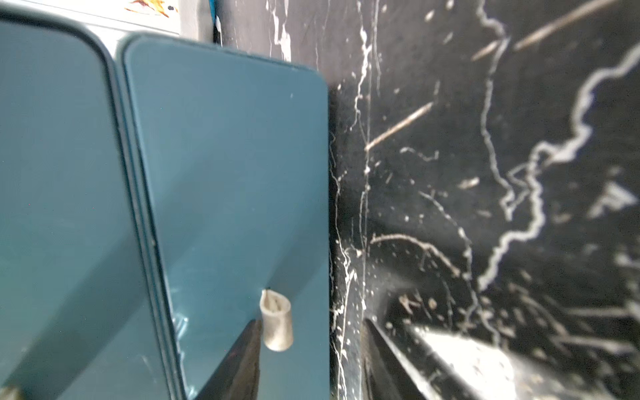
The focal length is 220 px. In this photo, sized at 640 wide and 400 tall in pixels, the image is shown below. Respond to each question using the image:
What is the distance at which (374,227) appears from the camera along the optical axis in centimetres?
9.0

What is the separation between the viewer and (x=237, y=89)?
7.3cm

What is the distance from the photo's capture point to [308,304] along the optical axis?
0.105 m

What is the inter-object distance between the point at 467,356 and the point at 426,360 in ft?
0.053

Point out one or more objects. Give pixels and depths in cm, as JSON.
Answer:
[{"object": "knob", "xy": [276, 322], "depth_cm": 8.6}]

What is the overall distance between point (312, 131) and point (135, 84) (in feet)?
0.188

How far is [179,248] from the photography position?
0.241 feet

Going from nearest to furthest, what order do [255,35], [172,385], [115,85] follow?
[115,85] < [172,385] < [255,35]

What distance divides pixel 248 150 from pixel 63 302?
65 millimetres

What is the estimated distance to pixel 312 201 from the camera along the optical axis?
97 millimetres

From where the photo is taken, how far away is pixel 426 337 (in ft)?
0.254

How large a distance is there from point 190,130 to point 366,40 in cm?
6.8

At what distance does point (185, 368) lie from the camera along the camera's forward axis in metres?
0.082

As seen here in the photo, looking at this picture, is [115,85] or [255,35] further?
[255,35]

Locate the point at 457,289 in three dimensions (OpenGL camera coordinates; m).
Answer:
(0.044, -0.024, -0.067)

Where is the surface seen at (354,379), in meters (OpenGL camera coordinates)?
(0.023, -0.086, -0.117)

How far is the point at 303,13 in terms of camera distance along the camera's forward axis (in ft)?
0.359

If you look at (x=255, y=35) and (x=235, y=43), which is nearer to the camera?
(x=255, y=35)
